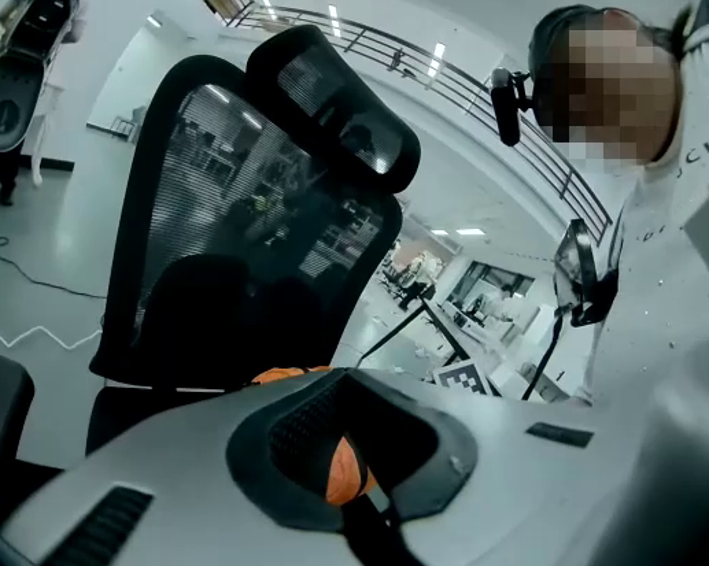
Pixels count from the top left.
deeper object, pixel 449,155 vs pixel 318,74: Pixel 449,155.
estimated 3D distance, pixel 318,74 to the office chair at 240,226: 0.3 metres.
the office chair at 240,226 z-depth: 0.3 metres.
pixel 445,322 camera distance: 1.2 metres.
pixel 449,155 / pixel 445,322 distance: 2.4 metres.
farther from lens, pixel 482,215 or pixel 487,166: Pixel 482,215.
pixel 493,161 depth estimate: 2.0 metres.
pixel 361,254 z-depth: 0.5 metres.
